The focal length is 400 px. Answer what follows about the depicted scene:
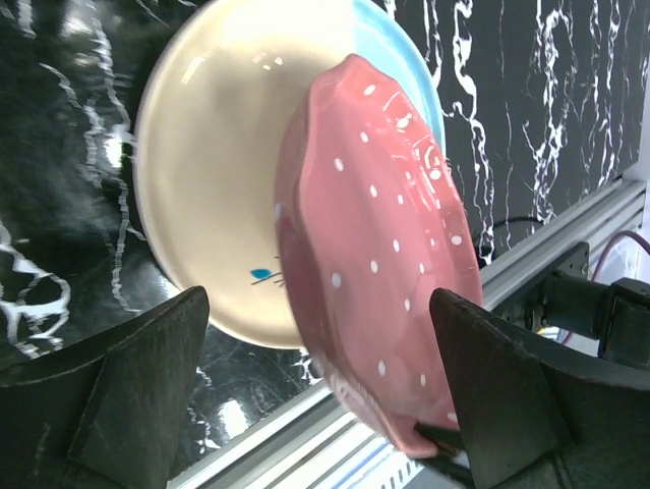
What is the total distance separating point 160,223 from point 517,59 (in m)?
0.342

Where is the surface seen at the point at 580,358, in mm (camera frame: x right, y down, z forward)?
(55, 25, 85)

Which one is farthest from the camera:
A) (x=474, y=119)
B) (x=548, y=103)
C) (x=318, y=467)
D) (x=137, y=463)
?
(x=548, y=103)

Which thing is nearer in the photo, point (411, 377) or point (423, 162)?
point (411, 377)

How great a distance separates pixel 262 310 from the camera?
9.06 inches

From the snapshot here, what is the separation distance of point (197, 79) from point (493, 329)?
16.0 cm

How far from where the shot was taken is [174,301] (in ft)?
0.419

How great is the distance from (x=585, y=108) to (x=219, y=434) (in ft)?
1.645

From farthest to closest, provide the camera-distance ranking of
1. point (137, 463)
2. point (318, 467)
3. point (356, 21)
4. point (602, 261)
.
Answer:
point (602, 261) > point (318, 467) > point (356, 21) > point (137, 463)

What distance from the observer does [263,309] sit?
0.757 ft

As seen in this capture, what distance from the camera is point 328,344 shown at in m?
0.140

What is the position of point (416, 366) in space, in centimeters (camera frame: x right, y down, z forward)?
(4.4, 5.8, 18.9)

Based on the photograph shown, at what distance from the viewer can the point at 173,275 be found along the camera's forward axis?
19.4cm

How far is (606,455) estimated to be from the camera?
6.1cm

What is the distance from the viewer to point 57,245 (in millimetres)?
180

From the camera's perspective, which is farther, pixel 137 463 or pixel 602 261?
pixel 602 261

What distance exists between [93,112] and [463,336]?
0.181 meters

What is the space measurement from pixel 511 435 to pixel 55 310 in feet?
0.639

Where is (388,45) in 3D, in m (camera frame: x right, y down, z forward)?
(0.040, -0.126, 0.251)

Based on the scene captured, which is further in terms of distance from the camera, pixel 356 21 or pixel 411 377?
pixel 356 21

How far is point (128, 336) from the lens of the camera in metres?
0.095

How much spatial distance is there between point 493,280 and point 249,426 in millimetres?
295

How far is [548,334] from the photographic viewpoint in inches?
19.11
